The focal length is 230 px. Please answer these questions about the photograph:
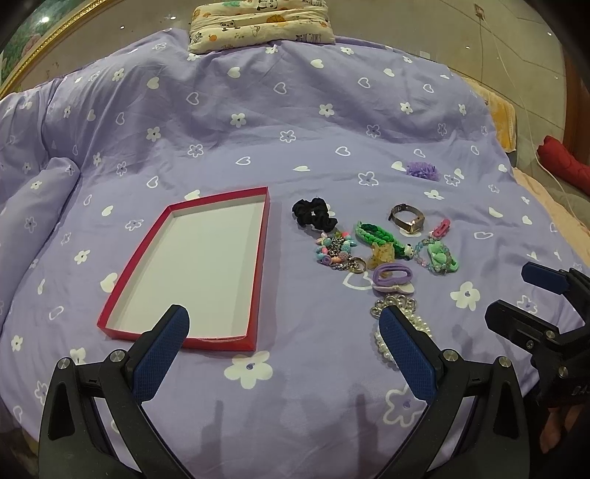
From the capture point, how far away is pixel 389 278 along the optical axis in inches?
9.10

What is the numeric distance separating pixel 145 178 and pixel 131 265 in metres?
0.317

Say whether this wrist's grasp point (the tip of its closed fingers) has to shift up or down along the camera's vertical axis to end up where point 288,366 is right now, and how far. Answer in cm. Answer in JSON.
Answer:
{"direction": "down", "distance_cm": 7.0}

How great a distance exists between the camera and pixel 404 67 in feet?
1.677

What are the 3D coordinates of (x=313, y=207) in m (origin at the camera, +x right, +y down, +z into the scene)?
(0.046, -0.054, 0.352)

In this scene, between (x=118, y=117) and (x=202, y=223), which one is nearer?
(x=202, y=223)

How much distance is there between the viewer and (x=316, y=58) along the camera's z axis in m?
0.492

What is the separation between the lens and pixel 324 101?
0.541 meters

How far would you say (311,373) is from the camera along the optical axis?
16.5 centimetres

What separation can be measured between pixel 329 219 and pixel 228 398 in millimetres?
266

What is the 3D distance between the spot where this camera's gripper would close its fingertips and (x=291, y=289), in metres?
0.125

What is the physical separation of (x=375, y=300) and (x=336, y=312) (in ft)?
0.150

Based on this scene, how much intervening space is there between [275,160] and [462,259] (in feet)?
1.405

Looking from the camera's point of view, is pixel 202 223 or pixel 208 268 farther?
pixel 202 223

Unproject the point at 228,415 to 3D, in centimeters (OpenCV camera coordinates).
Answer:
(-4.5, 13.8, 13.8)

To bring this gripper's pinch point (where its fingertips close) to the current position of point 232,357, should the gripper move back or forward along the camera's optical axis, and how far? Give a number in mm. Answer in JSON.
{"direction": "forward", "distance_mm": 56}

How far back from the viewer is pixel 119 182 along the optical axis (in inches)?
19.66

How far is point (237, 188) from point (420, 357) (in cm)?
44.2

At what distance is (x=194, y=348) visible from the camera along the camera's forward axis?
0.190 meters

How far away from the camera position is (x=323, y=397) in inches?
5.79

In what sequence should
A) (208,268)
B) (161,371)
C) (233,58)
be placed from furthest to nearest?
(233,58) > (208,268) > (161,371)

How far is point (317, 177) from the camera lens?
441 mm

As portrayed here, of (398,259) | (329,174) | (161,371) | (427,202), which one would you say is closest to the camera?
(161,371)

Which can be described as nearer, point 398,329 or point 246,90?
point 398,329

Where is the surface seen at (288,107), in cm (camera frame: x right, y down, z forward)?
(1.1, -37.1, 54.9)

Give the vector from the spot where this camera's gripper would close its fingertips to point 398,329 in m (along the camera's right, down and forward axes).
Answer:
(0.051, 0.004, -0.045)

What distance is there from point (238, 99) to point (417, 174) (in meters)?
0.491
